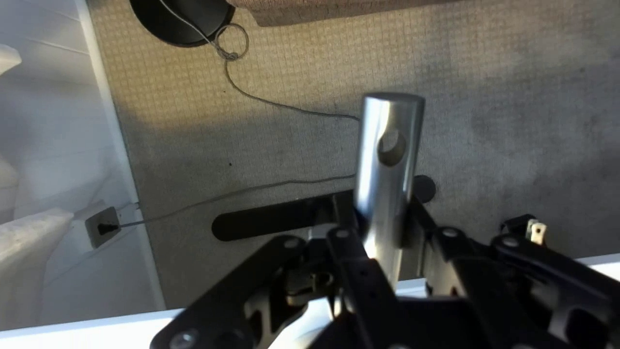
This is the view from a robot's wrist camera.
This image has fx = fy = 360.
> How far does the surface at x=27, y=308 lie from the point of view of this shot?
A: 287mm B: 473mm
B: 473mm
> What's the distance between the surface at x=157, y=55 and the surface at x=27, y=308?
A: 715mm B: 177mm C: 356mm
A: 715mm
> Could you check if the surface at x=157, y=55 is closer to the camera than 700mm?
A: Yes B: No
B: No
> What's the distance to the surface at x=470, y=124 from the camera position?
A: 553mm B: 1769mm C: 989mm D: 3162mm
C: 989mm
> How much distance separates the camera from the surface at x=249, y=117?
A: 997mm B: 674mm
A: 997mm
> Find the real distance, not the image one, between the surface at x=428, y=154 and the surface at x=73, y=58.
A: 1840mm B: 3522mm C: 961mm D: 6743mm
C: 961mm
